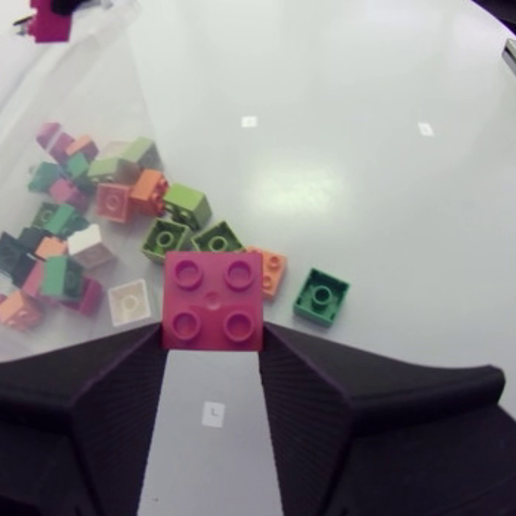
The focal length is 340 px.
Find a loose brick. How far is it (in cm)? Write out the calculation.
Position in the image: (321, 296)
Edge pixels: (310, 322), (330, 275)
Span in the image = sqrt((330 - 310)^2 + (322 - 275)^2) = 51 px
Physical span ≈ 3.6 cm
Distance from the camera = focal length * physical span / span in the image = 340 * 3.6 / 51 = 24.0 cm
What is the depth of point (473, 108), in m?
0.292
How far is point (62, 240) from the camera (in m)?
0.209
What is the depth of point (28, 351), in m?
0.193
